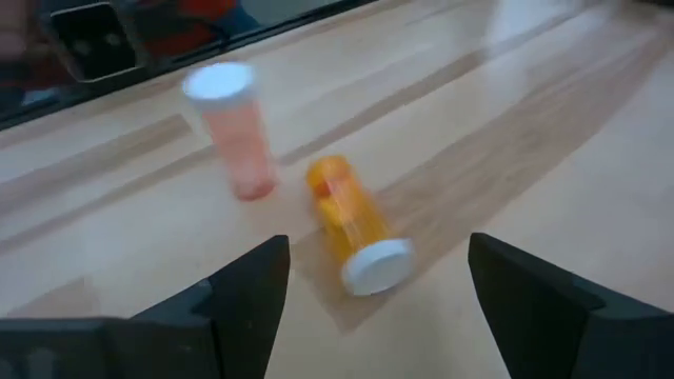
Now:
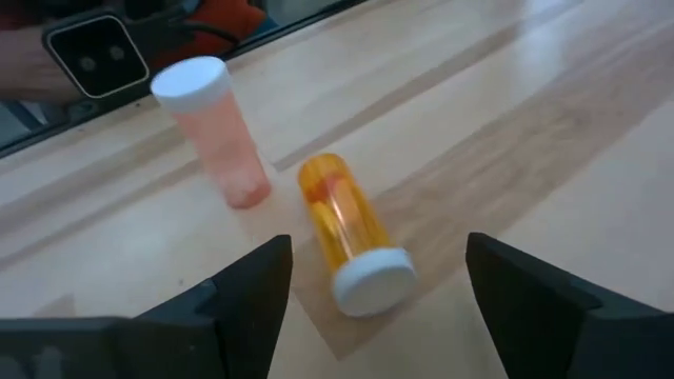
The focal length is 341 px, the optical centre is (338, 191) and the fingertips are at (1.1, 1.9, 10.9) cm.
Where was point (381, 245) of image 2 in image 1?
[384, 238]
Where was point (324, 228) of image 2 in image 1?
[331, 221]
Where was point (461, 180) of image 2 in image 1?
[445, 183]
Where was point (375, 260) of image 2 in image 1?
[378, 250]
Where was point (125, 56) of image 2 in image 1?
[121, 43]
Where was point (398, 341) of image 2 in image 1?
[399, 317]
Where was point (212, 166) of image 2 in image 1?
[227, 163]
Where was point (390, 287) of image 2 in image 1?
[392, 271]
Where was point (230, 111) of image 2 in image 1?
[254, 114]
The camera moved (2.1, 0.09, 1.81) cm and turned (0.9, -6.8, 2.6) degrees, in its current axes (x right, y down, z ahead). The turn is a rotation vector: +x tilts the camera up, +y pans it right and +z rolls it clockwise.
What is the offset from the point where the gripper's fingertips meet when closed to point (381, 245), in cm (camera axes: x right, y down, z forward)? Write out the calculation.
In image 1: (384, 238)
Lens distortion: small
Corrected for the turn = (384, 238) rotated by (-0.9, 6.8, -2.6) degrees = (429, 242)
Shift in x = 429 - 381 = 48 px
Pixels from centre = 429 - 338 = 91 px
Depth = (focal length * move right - pixels from centre * move ahead) / shift = (341 * 2.1 - 91 * 1.81) / 48 = (716.1 - 164.71) / 48 = 551.39 / 48 = 11.5 cm
Right of the camera = (x - centre x) * depth / focal length = (381 - 338) * 11.5 / 341 = 1.5 cm
Down from the camera = (y - centre y) * depth / focal length = (245 - 191) * 11.5 / 341 = 1.8 cm
Offset = (right, down, depth) - fingertips = (1.5, 1.8, 11.5) - (1.1, 1.9, 10.9) = (0.4, -0.1, 0.6) cm
Between the fingers? maybe
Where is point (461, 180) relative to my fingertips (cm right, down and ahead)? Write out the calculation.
In image 1: (445, 183)
Lens distortion: small
Corrected for the turn = (445, 183) rotated by (-0.9, 6.8, -2.6) degrees = (491, 182)
Shift in x = 491 - 461 = 30 px
Pixels from centre = 491 - 338 = 153 px
Depth = (focal length * move right - pixels from centre * move ahead) / shift = (341 * 2.1 - 153 * 1.81) / 30 = (716.1 - 276.93) / 30 = 439.17 / 30 = 14.6 cm
Right of the camera = (x - centre x) * depth / focal length = (461 - 338) * 14.6 / 341 = 5.3 cm
Down from the camera = (y - centre y) * depth / focal length = (180 - 191) * 14.6 / 341 = -0.5 cm
Offset = (right, down, depth) - fingertips = (5.3, -0.5, 14.6) - (1.1, 1.9, 10.9) = (4.2, -2.4, 3.7) cm
Between the fingers? no
